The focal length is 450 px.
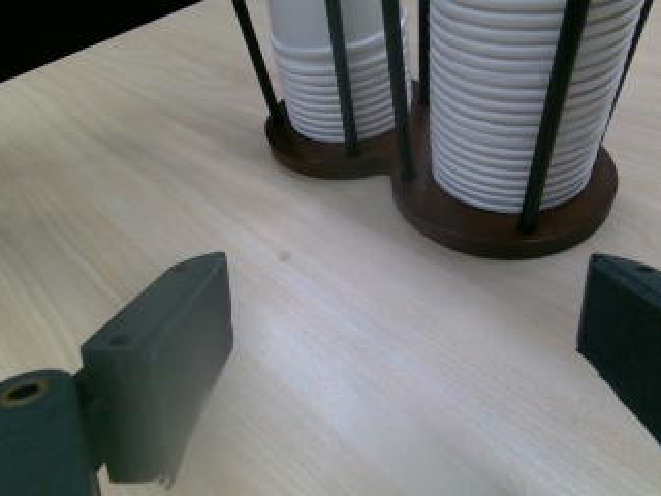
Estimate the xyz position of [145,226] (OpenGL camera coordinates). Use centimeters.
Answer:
(-9.9, 1.2, -24.8)

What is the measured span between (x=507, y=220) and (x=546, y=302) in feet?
0.128

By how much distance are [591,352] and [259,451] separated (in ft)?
0.360

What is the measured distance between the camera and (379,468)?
0.459ft

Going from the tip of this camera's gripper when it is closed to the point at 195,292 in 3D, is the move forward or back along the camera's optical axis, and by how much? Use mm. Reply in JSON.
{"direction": "back", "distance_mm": 28}

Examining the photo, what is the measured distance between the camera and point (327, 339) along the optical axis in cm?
17.7

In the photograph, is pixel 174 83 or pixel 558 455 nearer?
pixel 558 455

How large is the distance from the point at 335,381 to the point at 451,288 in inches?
2.40

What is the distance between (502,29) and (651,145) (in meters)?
0.143

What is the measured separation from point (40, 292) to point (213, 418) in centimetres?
12.3

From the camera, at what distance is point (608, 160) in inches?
8.07

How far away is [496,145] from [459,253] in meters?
0.050

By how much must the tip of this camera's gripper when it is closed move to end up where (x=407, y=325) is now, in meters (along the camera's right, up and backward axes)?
(0.013, -0.022, -0.063)

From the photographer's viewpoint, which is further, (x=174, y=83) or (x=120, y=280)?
(x=174, y=83)

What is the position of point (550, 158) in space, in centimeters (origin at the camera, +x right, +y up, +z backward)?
(7.9, 3.2, -15.5)

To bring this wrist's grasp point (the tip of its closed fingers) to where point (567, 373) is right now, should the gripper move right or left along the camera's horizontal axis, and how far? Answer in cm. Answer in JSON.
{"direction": "right", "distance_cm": 6.4}

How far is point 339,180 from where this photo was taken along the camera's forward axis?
247 mm

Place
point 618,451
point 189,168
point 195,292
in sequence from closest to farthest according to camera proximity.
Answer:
point 195,292 < point 618,451 < point 189,168

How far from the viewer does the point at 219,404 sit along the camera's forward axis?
0.545 ft

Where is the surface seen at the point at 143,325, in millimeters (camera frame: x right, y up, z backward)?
(-29, -12, -73)

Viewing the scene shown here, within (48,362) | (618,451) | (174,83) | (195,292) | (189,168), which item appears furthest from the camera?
(174,83)

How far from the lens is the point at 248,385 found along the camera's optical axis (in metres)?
0.169

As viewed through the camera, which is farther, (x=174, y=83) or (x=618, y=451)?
(x=174, y=83)

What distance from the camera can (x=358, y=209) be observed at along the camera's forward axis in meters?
0.227

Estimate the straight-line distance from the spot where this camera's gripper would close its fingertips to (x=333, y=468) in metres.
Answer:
0.071

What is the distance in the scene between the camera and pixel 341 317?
18.3cm

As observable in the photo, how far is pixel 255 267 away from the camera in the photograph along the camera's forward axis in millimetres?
212
